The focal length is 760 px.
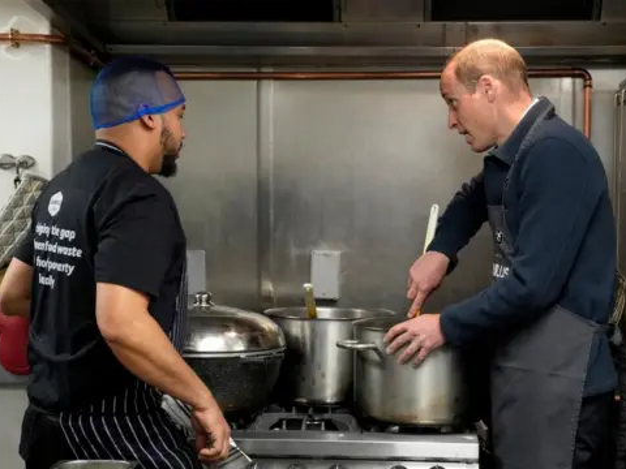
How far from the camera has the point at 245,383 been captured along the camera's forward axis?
5.39 feet

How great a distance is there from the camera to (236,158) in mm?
2302

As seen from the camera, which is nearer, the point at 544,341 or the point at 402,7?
the point at 544,341

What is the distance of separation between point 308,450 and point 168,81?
779mm

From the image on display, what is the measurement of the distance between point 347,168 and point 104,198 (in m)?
1.09

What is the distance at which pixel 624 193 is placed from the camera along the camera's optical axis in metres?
2.08

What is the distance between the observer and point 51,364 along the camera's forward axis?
136 centimetres

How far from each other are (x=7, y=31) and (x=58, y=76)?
5.9 inches

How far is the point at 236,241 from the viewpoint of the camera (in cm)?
232

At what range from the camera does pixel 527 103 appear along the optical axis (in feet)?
5.23

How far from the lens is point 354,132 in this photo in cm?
227

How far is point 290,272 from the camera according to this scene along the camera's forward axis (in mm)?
2302

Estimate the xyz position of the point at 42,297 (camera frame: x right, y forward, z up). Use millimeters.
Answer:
(-486, 1393, -114)

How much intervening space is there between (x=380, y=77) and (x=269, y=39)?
1.13 ft

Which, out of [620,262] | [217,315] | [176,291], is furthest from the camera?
[620,262]

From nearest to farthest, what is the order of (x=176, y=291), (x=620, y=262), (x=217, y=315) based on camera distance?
(x=176, y=291) < (x=217, y=315) < (x=620, y=262)

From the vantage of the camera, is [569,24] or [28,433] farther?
[569,24]

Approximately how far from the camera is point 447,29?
2.15 m

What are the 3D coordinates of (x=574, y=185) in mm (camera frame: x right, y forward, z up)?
(506, 1446, 95)

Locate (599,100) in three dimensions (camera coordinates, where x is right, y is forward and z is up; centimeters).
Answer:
(84, 218, 39)

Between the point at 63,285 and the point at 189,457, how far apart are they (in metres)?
0.38

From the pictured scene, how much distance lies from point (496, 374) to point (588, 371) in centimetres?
19

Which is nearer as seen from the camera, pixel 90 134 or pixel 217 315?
pixel 217 315
